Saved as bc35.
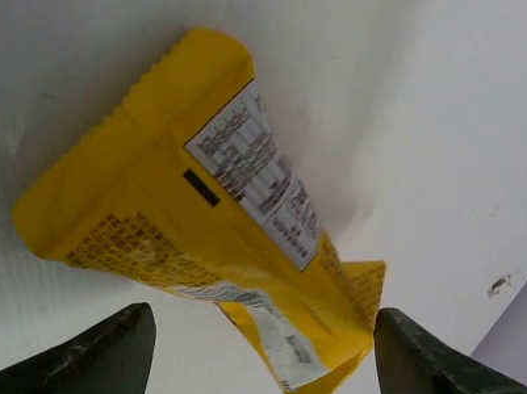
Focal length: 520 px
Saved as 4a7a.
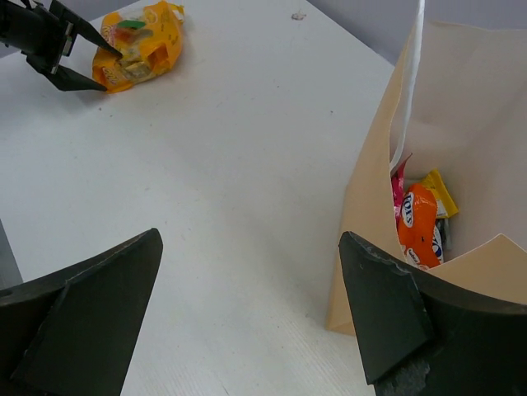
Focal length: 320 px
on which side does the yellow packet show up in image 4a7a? right
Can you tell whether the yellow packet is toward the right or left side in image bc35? left
